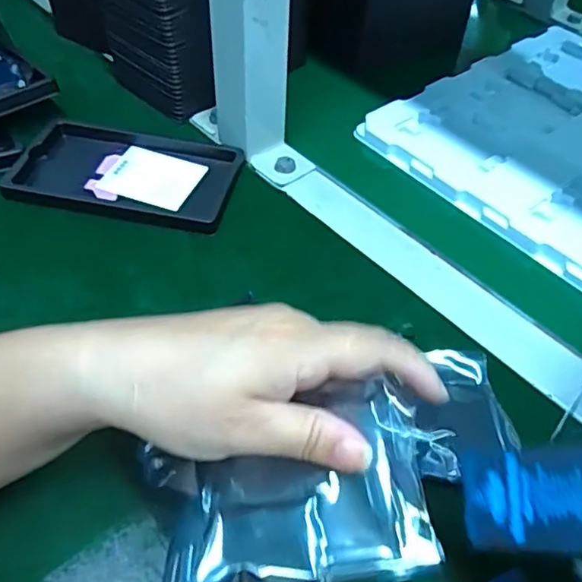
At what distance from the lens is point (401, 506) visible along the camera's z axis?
222mm

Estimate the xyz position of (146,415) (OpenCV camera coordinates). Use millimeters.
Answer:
(-53, 46, 216)

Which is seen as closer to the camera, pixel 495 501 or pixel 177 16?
pixel 495 501

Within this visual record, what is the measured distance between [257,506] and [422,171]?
33.0cm

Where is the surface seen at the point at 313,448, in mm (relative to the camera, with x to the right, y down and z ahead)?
(9, 61, 222)

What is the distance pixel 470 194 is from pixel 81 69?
14.98 inches

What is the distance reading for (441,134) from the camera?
1.712 ft

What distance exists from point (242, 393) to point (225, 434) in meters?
0.017

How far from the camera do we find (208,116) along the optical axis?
519 millimetres

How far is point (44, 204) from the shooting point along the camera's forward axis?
1.418 ft

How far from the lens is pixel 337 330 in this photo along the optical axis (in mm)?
230

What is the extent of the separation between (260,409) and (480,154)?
37.2 centimetres

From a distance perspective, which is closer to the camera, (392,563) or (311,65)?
(392,563)

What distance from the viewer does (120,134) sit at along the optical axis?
18.90 inches

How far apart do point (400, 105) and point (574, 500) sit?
40.9 centimetres

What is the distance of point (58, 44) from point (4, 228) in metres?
0.264

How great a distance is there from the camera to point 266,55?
423 mm

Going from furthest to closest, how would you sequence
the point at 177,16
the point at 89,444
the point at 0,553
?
1. the point at 177,16
2. the point at 89,444
3. the point at 0,553

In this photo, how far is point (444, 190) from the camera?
1.535ft

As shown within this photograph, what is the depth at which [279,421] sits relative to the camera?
0.717 feet

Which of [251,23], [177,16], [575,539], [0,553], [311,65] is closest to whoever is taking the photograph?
[575,539]

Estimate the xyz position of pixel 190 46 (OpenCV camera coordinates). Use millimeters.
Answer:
(-79, -192, 468)

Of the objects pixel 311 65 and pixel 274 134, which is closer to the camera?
pixel 274 134
